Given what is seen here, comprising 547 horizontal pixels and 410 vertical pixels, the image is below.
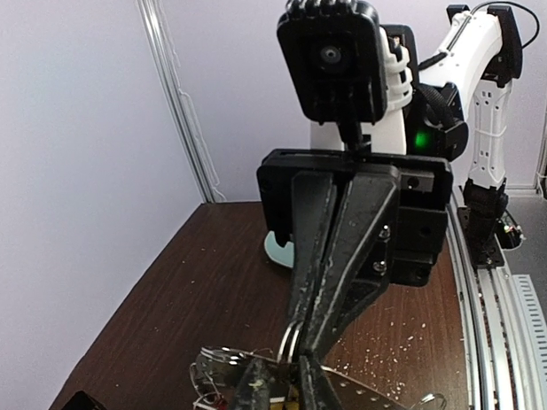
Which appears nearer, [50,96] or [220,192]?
[50,96]

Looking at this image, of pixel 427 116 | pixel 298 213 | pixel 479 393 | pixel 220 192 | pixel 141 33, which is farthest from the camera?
pixel 220 192

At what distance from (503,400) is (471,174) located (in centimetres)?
37.6

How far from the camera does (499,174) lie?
1.336 ft

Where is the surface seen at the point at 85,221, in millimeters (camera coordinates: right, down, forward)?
(-400, 32, 548)

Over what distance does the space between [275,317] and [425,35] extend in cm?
67.2

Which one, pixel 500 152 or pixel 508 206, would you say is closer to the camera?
pixel 500 152

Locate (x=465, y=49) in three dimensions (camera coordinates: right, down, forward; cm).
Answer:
(21.5, -17.9, 25.7)

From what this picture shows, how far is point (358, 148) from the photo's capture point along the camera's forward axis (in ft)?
0.453

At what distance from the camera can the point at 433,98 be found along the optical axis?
20.6 cm

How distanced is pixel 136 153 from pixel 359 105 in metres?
0.710

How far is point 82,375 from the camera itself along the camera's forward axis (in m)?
0.444

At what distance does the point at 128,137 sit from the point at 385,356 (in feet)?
2.352

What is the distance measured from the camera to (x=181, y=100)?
0.817 m

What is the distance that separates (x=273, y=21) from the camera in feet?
2.057

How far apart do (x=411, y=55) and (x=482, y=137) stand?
31.7 centimetres

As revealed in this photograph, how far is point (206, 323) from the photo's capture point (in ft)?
1.711

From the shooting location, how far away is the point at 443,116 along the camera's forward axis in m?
0.210

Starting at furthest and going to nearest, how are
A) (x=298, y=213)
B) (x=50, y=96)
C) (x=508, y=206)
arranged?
(x=508, y=206), (x=50, y=96), (x=298, y=213)

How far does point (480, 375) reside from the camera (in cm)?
30.6

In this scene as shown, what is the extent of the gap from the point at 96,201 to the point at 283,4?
61.7 centimetres

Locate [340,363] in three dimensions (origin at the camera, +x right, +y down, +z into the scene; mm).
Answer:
(100, 238, 396)

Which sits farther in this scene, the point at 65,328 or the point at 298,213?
the point at 65,328
